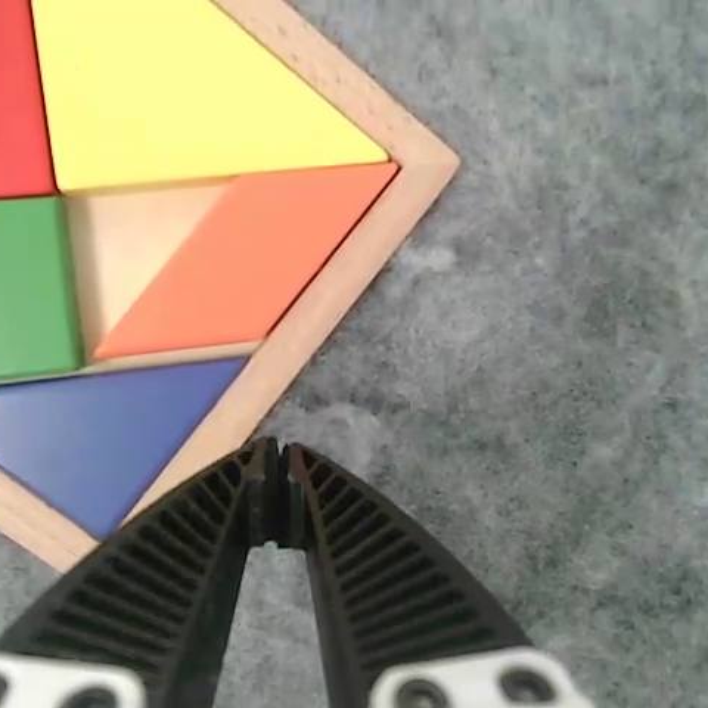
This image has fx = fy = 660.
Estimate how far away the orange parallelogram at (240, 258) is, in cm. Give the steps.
Actual span: about 2.6 cm
Edges: (197, 224), (293, 300)
Apparent span = sqrt((293 - 197)^2 + (300 - 224)^2) = 122 px
Depth = focal length * actual span / apparent span = 660 * 2.6 / 122 = 14.1 cm
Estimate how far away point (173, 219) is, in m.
0.147
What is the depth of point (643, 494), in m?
0.168
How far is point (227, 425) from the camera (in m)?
0.144
